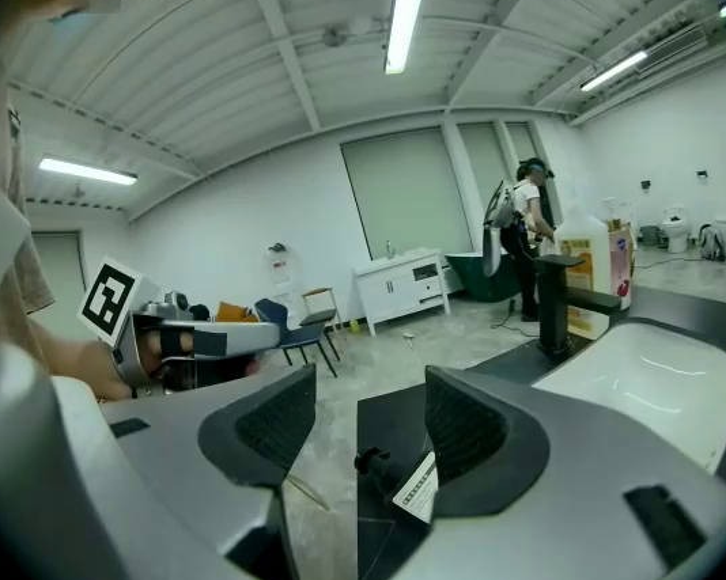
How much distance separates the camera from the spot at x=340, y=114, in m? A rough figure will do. 2.16
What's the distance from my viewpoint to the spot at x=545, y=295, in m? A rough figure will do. 0.30
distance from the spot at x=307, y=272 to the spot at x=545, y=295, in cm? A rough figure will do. 268
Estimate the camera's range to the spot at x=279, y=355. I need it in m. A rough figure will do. 2.51
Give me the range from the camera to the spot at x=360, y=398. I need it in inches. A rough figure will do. 57
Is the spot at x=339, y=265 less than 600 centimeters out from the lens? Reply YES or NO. YES
